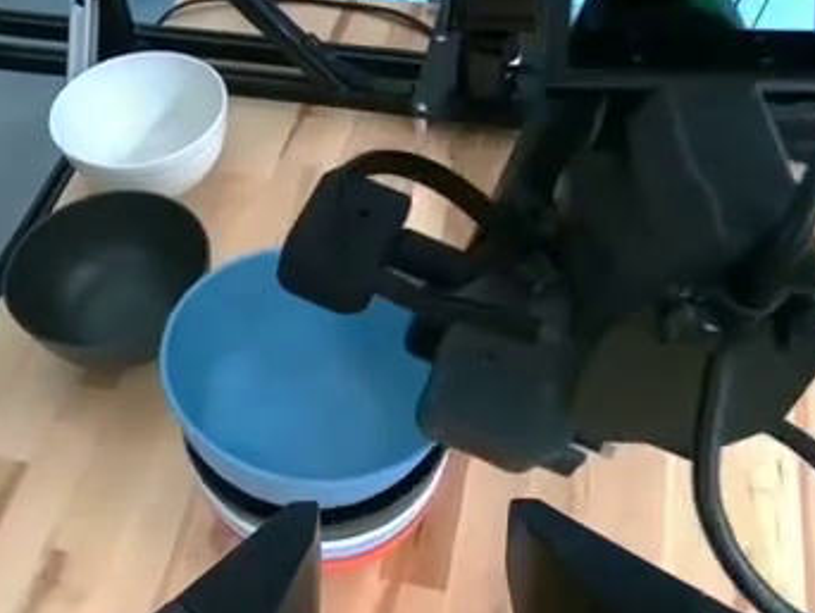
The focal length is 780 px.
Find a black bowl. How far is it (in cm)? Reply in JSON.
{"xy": [106, 265], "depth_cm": 61.4}
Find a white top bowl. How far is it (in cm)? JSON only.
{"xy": [141, 108], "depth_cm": 70.8}
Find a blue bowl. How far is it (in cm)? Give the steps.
Position in the image: (291, 378)
Edges: (167, 329), (427, 448)
Apparent size = √((427 − 167)² + (448 − 329)²) = 286 px
Real size ≈ 14.1 cm
Depth = focal length × real size / apparent size = 780 × 14.1 / 286 = 38.5 cm
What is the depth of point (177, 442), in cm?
57.1
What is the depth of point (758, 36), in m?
0.189
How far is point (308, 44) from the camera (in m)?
0.727
